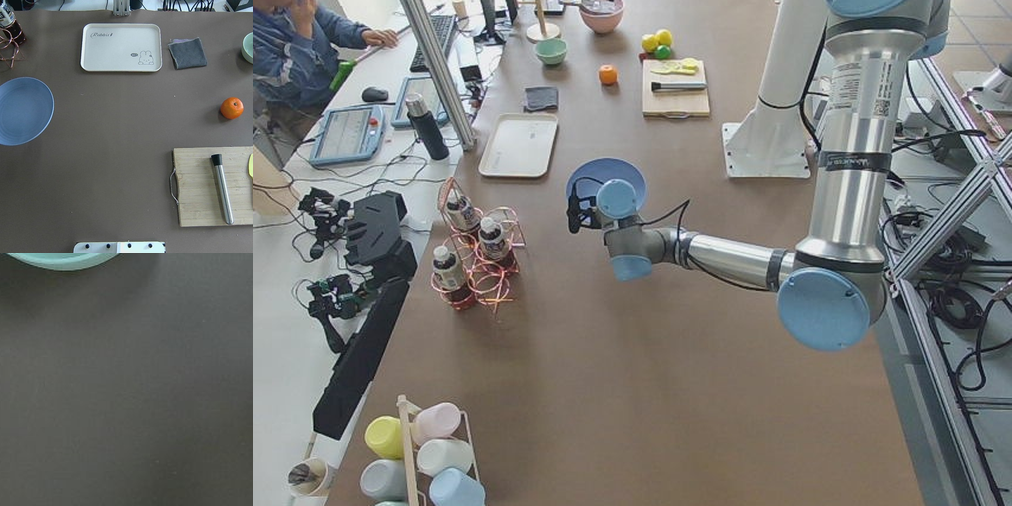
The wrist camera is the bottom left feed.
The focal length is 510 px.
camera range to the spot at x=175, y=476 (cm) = 35.3
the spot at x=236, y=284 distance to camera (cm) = 36.9
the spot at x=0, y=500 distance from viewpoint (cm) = 36.8
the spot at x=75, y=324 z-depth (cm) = 38.1
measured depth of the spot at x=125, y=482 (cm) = 35.7
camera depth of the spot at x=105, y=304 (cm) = 38.1
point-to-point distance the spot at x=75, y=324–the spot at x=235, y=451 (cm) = 14.9
